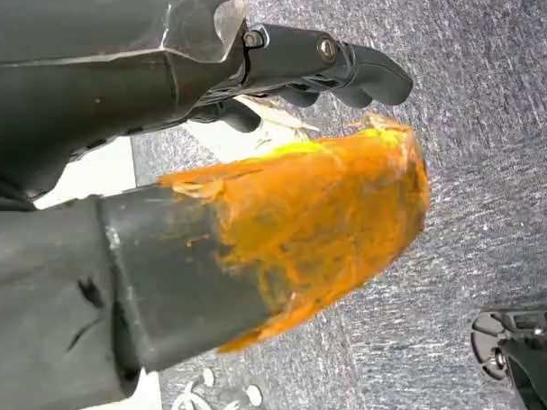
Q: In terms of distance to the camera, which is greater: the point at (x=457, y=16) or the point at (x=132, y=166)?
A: The point at (x=132, y=166)
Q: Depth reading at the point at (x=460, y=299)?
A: 51.1 cm
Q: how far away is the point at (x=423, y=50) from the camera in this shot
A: 54.0 cm
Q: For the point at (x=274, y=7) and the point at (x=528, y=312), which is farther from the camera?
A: The point at (x=274, y=7)
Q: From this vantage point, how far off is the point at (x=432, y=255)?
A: 54.1 cm
